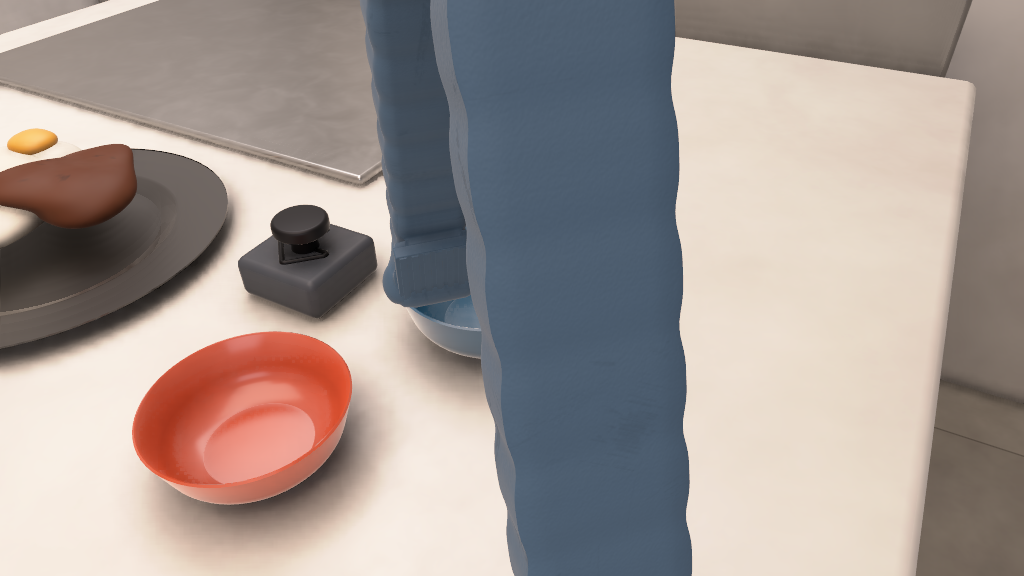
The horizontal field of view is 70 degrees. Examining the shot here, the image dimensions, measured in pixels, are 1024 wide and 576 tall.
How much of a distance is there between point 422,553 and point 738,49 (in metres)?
0.960

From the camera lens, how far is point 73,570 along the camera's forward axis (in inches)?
17.66

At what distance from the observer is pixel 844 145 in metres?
0.874

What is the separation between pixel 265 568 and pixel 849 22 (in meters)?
1.111

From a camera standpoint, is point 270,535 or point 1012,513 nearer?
point 270,535

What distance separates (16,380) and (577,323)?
62.0 centimetres

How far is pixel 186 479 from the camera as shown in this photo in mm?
483

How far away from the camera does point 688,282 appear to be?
26.25 inches

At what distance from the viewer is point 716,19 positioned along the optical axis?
3.977 ft

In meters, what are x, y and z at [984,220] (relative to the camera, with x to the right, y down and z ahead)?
(0.974, -0.139, 1.503)

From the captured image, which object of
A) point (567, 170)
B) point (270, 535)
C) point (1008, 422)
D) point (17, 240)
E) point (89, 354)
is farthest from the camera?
point (1008, 422)

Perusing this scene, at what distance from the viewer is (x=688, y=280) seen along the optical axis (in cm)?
66.9

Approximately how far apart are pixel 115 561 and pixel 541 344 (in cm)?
44.8

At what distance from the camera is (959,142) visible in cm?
87.5

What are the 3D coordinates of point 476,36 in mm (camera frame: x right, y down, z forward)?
(-5, -34, 100)

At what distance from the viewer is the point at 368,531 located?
1.530 ft

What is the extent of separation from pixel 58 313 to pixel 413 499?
1.214 ft

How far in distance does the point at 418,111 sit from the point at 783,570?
353mm

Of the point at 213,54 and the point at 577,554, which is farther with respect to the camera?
the point at 213,54

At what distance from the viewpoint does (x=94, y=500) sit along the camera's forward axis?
48.9cm

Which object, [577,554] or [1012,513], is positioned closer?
[577,554]

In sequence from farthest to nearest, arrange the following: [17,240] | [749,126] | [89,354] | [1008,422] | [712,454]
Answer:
[1008,422] > [749,126] > [17,240] > [89,354] > [712,454]

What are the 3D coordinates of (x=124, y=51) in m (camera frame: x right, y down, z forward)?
(-0.608, -0.371, 1.145)
